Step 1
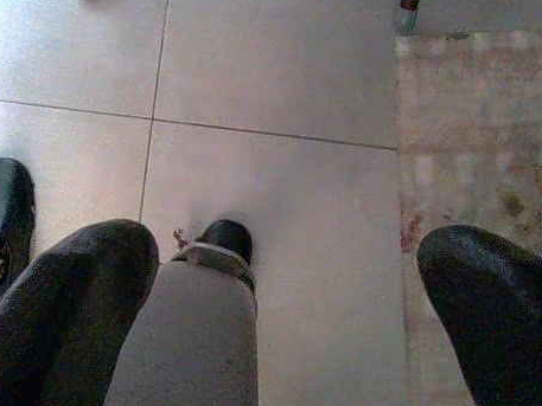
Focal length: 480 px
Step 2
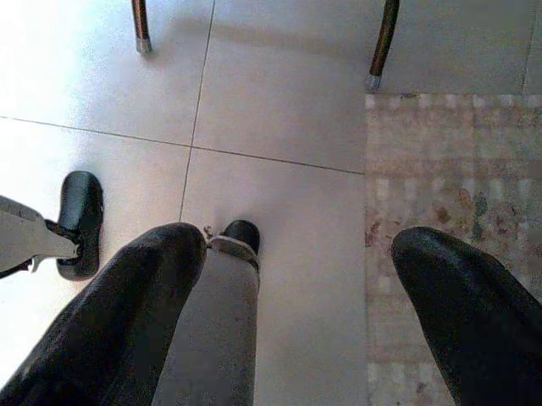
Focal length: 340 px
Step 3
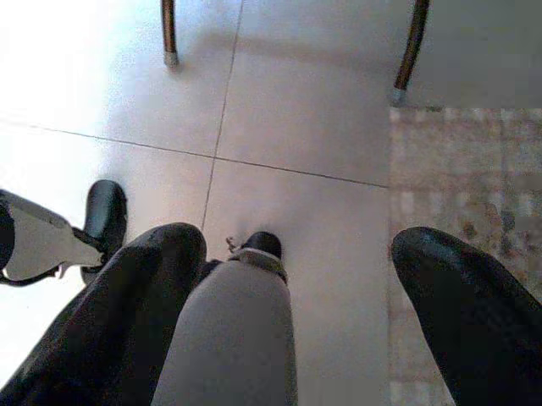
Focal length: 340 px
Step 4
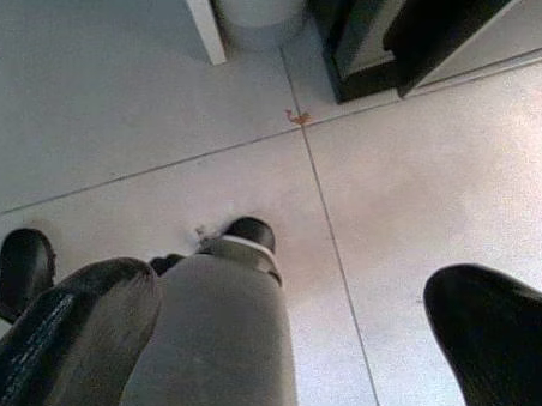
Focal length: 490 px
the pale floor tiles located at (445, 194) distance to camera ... 0.608 m
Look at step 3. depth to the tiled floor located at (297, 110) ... 0.612 m
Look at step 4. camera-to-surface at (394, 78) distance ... 0.594 m
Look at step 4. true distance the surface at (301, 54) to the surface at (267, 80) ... 0.054 m
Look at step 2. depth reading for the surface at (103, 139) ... 0.606 m
